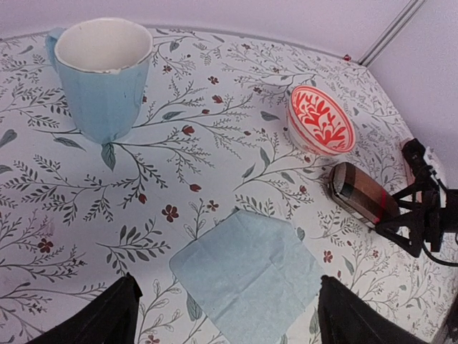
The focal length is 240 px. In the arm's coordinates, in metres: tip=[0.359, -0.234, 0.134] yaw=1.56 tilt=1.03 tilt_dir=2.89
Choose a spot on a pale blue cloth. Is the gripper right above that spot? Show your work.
Pale blue cloth: pixel (252, 276)
Spot straight below the gripper: (174, 294)
Offset right in the picture ≈ 0.078 m
Offset up in the picture ≈ 0.021 m
Picture right, in the arm's axes = (cos(yaw), sin(yaw)) = (cos(1.56), sin(1.56)) = (0.011, 1.000)
Picture up, in the arm's axes = (-sin(yaw), cos(yaw)) = (-1.000, 0.011)
Move = offset right × picture right + offset up × picture up = 0.078 × (0.011, 1.000) + 0.021 × (-1.000, 0.011) = (-0.020, 0.078) m
New position = tip + move = (0.359, -0.234) + (-0.020, 0.078) = (0.339, -0.156) m
Length of the move = √((-0.020)² + 0.078²) = 0.081 m
Lined up (within 0.02 m)? 0.081 ≥ 0.02, so no
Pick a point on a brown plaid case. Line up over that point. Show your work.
Brown plaid case: pixel (355, 191)
Spot straight below the gripper: (174, 294)
Offset right in the picture ≈ 0.219 m
Offset up in the picture ≈ 0.120 m
Picture right, in the arm's axes = (cos(yaw), sin(yaw)) = (cos(1.56), sin(1.56)) = (0.011, 1.000)
Picture up, in the arm's axes = (-sin(yaw), cos(yaw)) = (-1.000, 0.011)
Move = offset right × picture right + offset up × picture up = 0.219 × (0.011, 1.000) + 0.120 × (-1.000, 0.011) = (-0.118, 0.220) m
New position = tip + move = (0.359, -0.234) + (-0.118, 0.220) = (0.241, -0.014) m
Length of the move = √((-0.118)² + 0.220²) = 0.250 m
Lined up before the move (within 0.02 m)? 0.250 ≥ 0.02, so no
